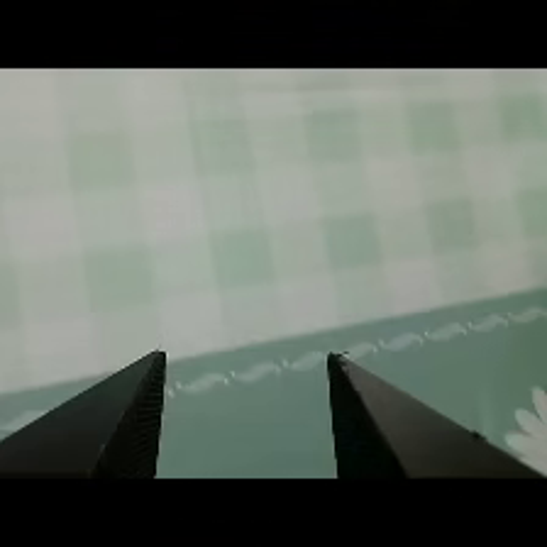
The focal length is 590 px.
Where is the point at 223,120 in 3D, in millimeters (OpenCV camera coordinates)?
(-20, -105, 379)

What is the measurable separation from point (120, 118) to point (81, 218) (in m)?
0.067

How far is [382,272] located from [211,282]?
118mm

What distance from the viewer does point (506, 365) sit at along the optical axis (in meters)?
0.419

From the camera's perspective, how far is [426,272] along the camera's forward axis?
40.8cm

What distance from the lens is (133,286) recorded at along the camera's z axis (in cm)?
35.6

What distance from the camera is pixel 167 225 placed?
365mm

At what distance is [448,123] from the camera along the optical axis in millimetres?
423

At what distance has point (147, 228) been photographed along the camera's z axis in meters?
0.361

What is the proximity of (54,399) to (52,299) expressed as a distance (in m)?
0.058

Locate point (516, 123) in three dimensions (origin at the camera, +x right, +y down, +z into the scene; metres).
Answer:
(0.195, -0.119, 0.438)

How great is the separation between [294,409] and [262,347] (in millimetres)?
44

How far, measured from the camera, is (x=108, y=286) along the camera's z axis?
1.156ft

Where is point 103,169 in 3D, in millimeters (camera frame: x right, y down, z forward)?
(-92, -69, 357)

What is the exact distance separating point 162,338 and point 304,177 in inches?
5.55

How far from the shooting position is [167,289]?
36.1 centimetres

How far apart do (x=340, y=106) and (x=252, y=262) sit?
12.6 centimetres

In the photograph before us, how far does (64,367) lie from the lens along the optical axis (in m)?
0.342
